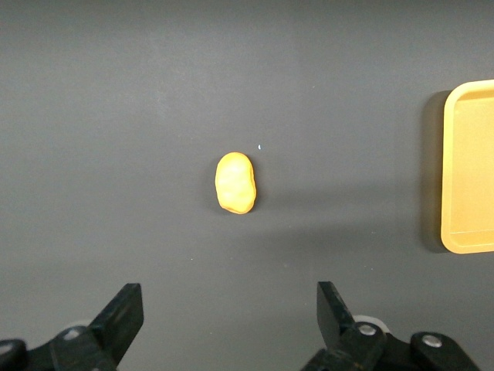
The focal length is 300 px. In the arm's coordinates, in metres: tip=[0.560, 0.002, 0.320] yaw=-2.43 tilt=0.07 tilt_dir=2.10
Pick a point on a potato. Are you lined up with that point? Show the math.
Potato: at (235, 183)
Where the gripper would land: (244, 201)
Error right in the image ≈ -0.013 m
Error up in the image ≈ 0.027 m
Image right, in the arm's axes = (cos(yaw), sin(yaw)) = (cos(-2.43), sin(-2.43)) = (-0.757, -0.653)
Image up, in the arm's axes = (-sin(yaw), cos(yaw)) = (0.653, -0.757)
Move = error right · image right + error up · image up = -0.013 · (-0.757, -0.653) + 0.027 · (0.653, -0.757) = (0.027, -0.012) m
Goal = tip + move = (0.560, 0.002) + (0.027, -0.012) = (0.587, -0.010) m
Distance to move = √(0.027² + (-0.012)²) = 0.030 m
Lined up (within 0.02 m)? 0.030 ≥ 0.02, so no
